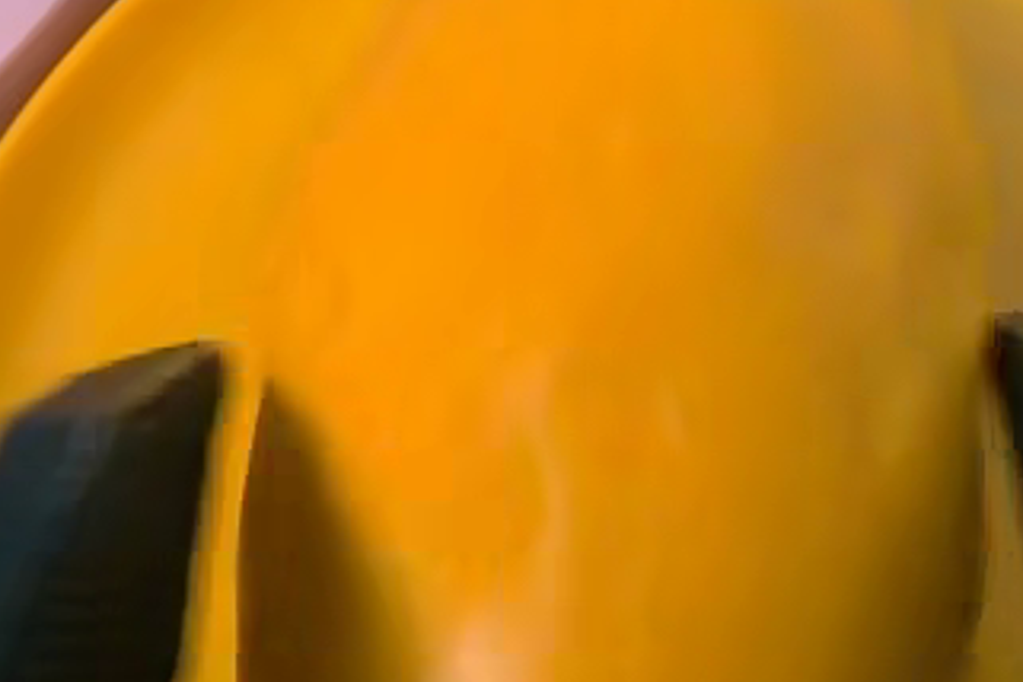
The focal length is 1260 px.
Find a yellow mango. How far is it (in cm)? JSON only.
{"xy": [613, 501], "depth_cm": 7.8}
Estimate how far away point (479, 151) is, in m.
0.090
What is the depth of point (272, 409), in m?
0.092
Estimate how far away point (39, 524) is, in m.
0.069
